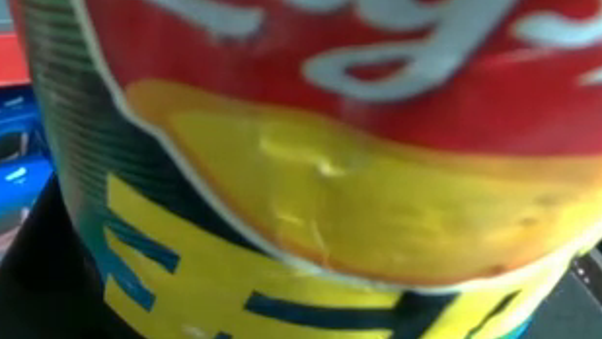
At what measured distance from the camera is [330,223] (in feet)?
0.183

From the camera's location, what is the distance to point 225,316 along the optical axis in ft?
0.219

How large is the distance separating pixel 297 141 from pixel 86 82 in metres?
0.018

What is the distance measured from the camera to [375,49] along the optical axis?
4.5 cm

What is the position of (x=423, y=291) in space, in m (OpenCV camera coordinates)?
(0.011, 0.011, 0.062)

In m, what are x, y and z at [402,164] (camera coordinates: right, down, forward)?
(0.008, -0.001, 0.051)

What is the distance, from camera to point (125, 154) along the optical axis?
0.056 meters

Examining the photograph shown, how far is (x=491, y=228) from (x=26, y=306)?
0.055 meters

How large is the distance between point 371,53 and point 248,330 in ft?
0.114

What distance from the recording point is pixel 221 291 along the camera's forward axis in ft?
0.210

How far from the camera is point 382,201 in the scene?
2.12 inches

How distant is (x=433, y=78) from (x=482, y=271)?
0.89 inches

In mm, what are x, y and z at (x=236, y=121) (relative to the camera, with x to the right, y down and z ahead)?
(-5, -4, 50)

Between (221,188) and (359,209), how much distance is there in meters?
0.012

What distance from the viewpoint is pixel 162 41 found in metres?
0.047

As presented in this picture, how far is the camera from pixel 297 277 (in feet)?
0.200

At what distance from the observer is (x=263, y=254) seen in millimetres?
59

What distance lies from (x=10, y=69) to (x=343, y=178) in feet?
1.478
